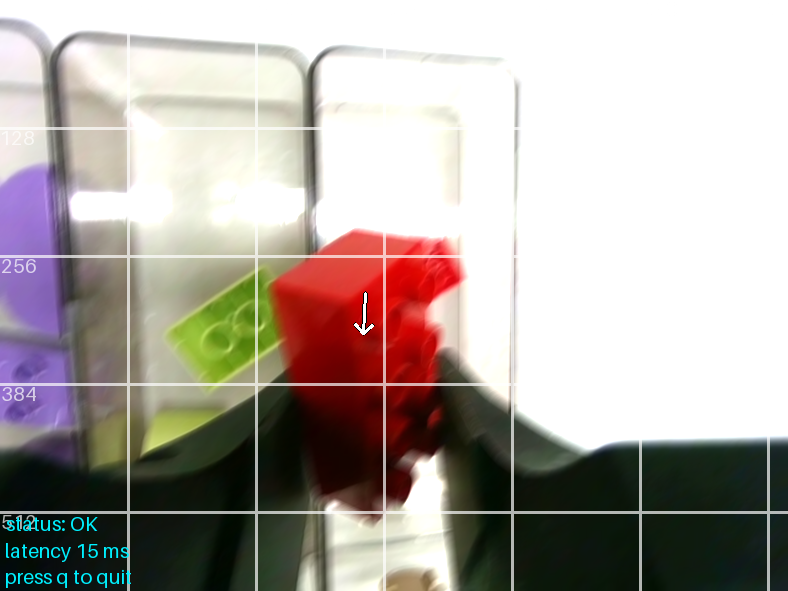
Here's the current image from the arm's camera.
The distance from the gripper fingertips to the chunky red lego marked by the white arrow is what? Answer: 5.1 cm
